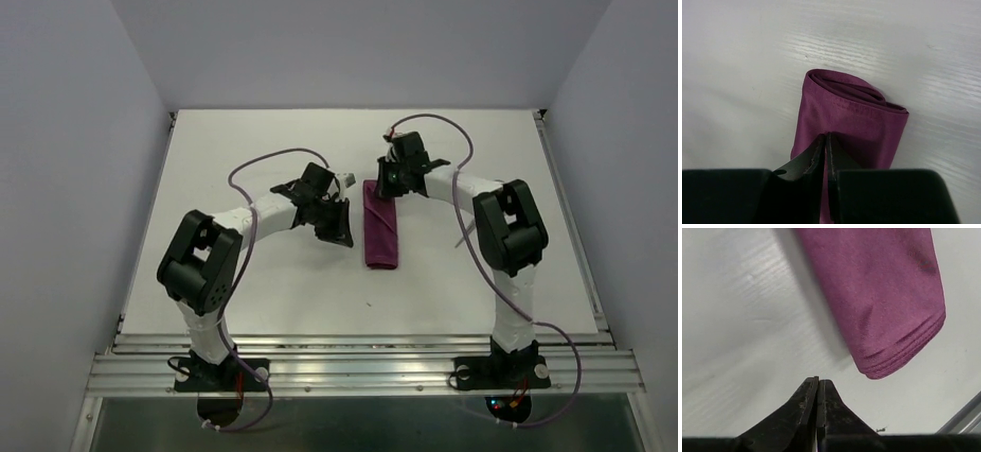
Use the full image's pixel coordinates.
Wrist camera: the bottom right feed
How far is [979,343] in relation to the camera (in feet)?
1.006

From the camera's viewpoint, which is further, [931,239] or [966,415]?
[966,415]

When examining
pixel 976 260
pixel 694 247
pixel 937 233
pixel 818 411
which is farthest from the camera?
pixel 976 260

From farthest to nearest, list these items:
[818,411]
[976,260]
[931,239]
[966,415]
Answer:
[966,415], [976,260], [931,239], [818,411]

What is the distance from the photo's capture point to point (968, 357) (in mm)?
305

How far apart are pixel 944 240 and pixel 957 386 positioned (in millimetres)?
161

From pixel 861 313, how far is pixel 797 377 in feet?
0.213

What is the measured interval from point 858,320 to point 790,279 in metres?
0.044

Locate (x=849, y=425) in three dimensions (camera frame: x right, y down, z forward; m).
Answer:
(0.005, 0.025, 0.087)

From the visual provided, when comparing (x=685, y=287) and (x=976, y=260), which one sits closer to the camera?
(x=685, y=287)

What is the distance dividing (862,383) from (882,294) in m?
0.088

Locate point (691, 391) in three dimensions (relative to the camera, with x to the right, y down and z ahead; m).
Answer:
(-0.075, 0.028, 0.161)

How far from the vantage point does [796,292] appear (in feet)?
0.570

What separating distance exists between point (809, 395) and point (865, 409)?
13.9 centimetres

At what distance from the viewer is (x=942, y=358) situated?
0.916 ft

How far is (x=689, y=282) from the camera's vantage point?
14.2 cm

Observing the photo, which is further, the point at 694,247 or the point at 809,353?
the point at 809,353

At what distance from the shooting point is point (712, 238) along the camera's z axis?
0.140m

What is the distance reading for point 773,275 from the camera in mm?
163

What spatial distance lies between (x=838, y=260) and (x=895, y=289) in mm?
40

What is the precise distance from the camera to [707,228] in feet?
0.451

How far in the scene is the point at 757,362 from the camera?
0.578 feet

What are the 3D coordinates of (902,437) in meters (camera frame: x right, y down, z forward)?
(0.008, 0.011, 0.035)
